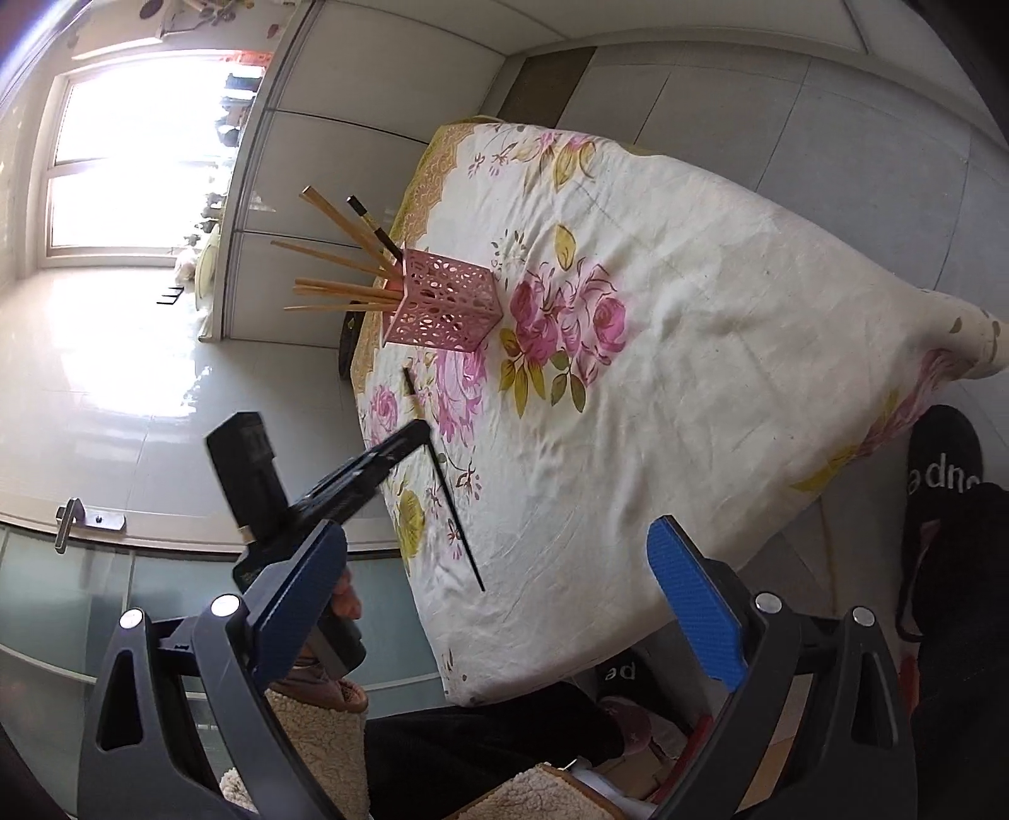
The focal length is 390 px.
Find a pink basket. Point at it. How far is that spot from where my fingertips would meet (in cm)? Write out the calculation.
Where the fingertips would meet: at (501, 524), depth ≈ 12.9 cm
Pink basket: at (449, 306), depth ≈ 34.6 cm
Forward = object depth - fingertip depth = 34.6 - 12.9 = 21.7 cm
Right of the fingertips ≈ -4.5 cm
Down from the fingertips ≈ -13.8 cm
Distance = √(forward² + right² + down²) = √(21.7² + (-4.5)² + (-13.8)²) = 26.1 cm
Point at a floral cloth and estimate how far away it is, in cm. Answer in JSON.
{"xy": [692, 354], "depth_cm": 19.7}
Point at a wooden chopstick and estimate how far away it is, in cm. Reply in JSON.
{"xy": [359, 234], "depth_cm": 30.7}
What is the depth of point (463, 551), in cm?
40.7
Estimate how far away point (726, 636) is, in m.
0.06
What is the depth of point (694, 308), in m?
0.20
